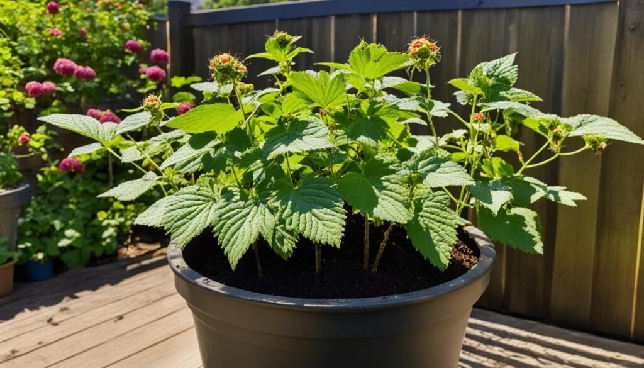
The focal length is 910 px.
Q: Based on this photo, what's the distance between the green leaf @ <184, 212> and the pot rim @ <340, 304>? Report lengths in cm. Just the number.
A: 24
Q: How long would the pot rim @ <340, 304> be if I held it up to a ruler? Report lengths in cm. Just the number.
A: 41
